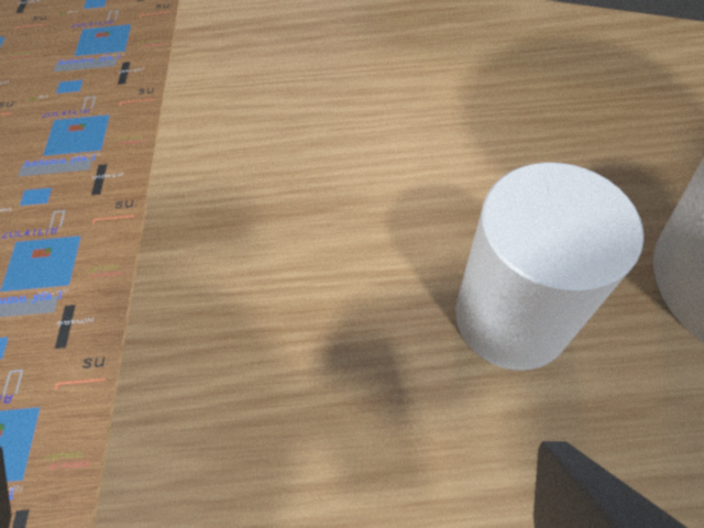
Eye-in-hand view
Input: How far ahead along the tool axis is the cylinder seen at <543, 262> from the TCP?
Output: About 34 millimeters, forward only.
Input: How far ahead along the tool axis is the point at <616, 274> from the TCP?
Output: About 31 millimeters, forward only.
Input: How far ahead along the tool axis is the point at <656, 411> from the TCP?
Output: About 60 millimeters, forward only.
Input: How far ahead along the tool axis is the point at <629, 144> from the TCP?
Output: About 128 millimeters, forward only.
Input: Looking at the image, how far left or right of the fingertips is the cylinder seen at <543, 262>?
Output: It's 57 millimeters to the right.
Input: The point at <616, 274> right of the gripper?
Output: Yes.
